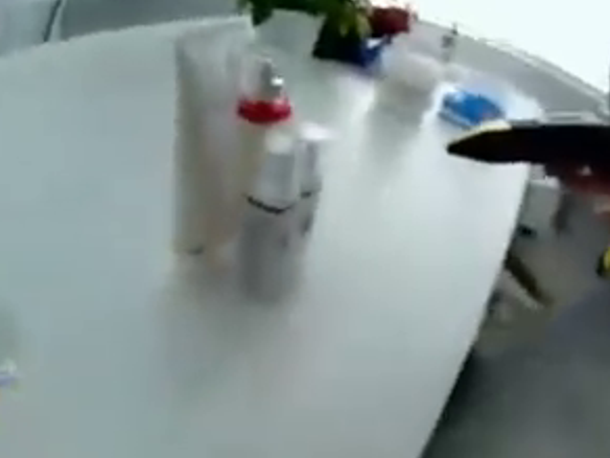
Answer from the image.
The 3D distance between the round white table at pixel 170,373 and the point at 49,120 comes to 48.0 cm.
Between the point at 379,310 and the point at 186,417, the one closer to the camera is the point at 186,417.
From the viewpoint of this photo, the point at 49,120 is 55.1 cm away.
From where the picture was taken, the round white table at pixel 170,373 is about 25.8 cm away.
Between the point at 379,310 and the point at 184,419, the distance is 17.9 cm.
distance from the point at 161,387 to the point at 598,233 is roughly 150.9 cm
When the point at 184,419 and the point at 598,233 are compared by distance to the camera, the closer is the point at 184,419.
